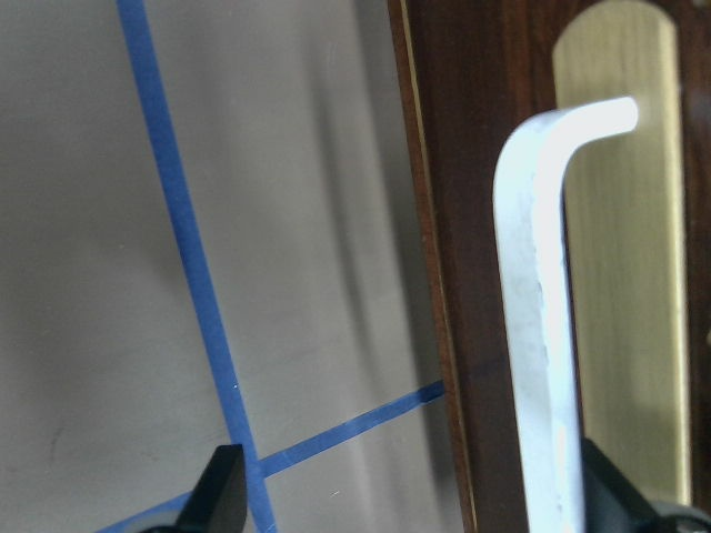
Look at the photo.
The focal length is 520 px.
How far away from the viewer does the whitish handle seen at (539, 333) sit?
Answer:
~128 millimeters
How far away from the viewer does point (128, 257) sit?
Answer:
~212 millimeters
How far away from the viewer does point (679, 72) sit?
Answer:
~124 millimeters
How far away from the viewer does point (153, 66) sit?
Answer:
~209 millimeters
